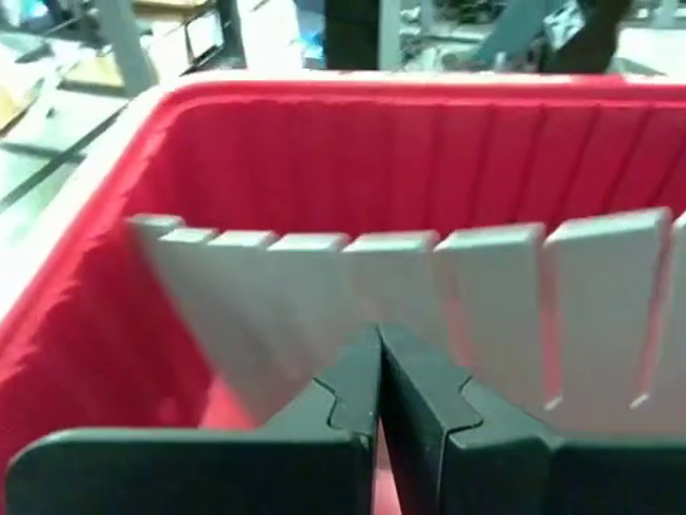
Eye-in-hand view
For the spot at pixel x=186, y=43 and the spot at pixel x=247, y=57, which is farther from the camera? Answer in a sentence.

The spot at pixel x=247, y=57 sits farther back.

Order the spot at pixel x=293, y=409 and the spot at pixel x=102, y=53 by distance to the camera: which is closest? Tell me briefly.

The spot at pixel x=293, y=409.

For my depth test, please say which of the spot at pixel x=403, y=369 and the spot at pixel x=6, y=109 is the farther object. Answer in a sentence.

The spot at pixel x=6, y=109 is farther.

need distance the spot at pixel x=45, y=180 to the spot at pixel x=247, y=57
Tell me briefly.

Straight line: 1.00 m.

